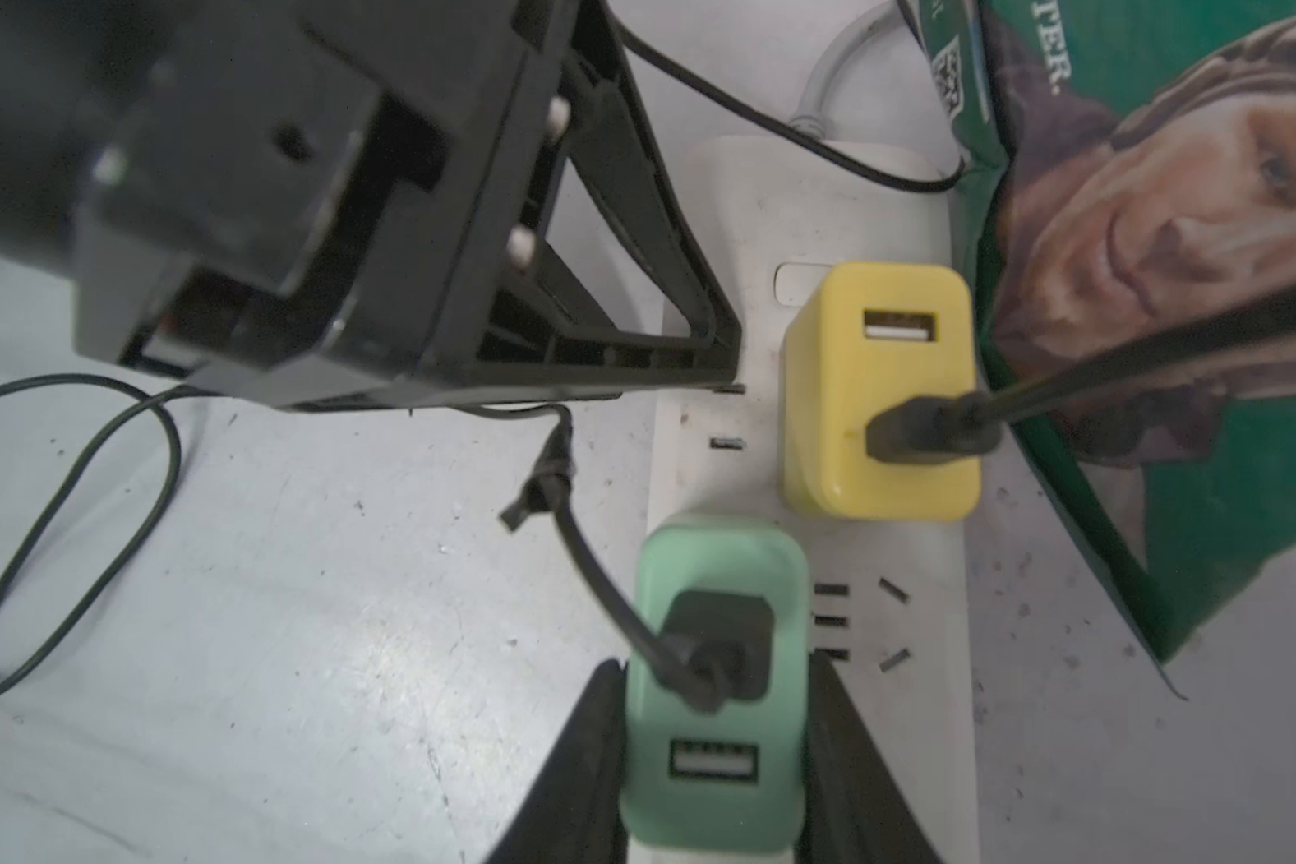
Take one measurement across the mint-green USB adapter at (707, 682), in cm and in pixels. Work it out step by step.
True size ≈ 2.5 cm
Edge pixels: (627, 679), (808, 688)
Size in pixels = √((808 - 627)² + (688 - 679)²) = 181 px
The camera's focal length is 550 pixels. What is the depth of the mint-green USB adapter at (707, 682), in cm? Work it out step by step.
Depth = focal length · true size / size in pixels = 550 · 2.5 / 181 = 7.6 cm
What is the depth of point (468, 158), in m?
0.072
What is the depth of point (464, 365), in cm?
7.1
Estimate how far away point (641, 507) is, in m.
0.156
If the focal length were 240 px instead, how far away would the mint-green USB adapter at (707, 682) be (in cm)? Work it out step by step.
Depth = focal length · true size / size in pixels = 240 · 2.5 / 181 = 3.3 cm
